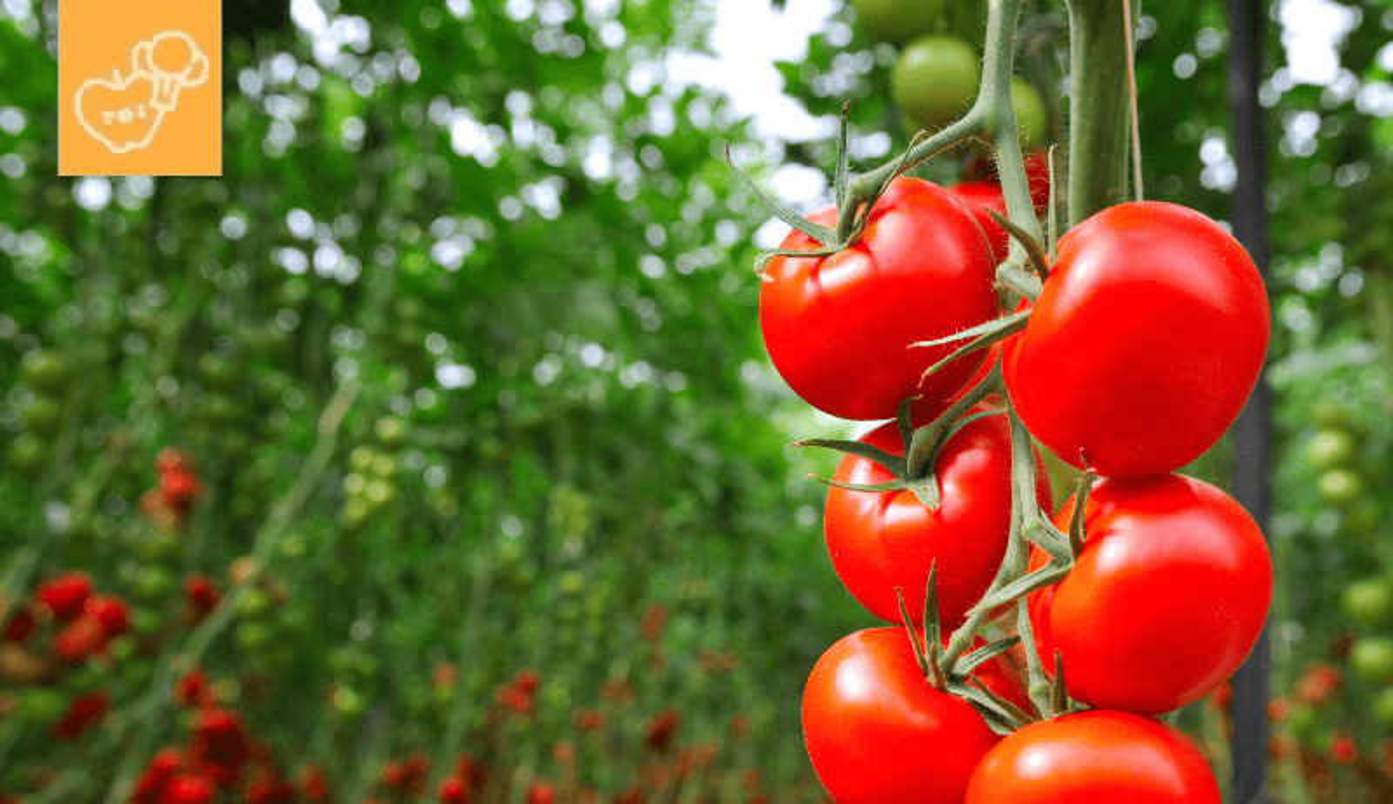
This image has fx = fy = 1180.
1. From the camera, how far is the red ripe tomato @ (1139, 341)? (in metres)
0.309
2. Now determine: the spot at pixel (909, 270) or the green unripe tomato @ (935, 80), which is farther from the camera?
green unripe tomato @ (935, 80)
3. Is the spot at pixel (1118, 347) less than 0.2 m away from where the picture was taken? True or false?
false
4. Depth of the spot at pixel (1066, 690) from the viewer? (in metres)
0.318
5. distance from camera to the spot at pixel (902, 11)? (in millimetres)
612
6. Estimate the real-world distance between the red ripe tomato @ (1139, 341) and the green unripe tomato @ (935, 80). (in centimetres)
29.5
